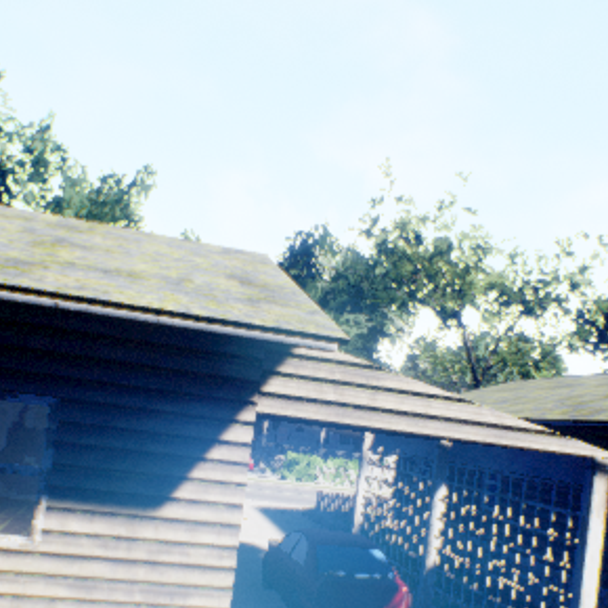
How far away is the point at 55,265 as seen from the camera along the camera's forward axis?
23.9 feet

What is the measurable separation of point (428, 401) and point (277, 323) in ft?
8.09

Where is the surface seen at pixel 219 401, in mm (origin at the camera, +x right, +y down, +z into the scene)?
(-955, 1126, 7388)

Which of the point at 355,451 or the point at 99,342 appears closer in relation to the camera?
the point at 99,342

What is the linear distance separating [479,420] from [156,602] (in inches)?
170

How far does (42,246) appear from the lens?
8.45m

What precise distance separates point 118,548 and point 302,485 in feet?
114

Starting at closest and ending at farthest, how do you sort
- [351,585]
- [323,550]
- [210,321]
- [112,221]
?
[210,321] < [351,585] < [323,550] < [112,221]

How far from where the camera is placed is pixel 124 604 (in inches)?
268

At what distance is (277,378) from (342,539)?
580cm

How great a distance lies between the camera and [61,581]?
672 centimetres

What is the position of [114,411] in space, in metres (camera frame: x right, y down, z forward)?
(-2.06, 1.20, 7.12)

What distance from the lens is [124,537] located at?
273 inches

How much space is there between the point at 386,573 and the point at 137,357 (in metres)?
6.64

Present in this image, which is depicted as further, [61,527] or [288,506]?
[288,506]

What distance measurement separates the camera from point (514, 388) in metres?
24.1

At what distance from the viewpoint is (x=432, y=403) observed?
795cm

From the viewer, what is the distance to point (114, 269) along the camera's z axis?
7786mm

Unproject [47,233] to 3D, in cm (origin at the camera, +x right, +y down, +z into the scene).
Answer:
(-366, -92, 975)

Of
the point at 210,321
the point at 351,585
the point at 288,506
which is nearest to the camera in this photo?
the point at 210,321

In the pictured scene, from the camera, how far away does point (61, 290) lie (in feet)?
19.8

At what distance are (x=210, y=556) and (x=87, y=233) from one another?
579 centimetres

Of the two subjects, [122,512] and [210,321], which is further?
[122,512]
